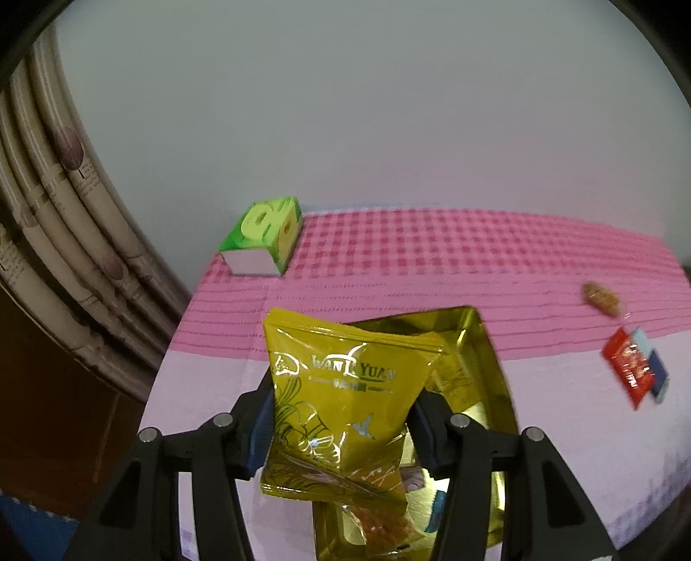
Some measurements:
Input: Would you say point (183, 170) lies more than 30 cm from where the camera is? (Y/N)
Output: Y.
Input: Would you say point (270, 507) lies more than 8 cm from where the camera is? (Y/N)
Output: Y.
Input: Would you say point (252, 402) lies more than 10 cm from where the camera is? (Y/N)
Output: N.
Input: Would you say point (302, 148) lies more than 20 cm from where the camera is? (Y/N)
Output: Y.
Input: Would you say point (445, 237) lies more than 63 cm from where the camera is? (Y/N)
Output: N.
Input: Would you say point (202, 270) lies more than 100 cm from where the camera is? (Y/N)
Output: N.
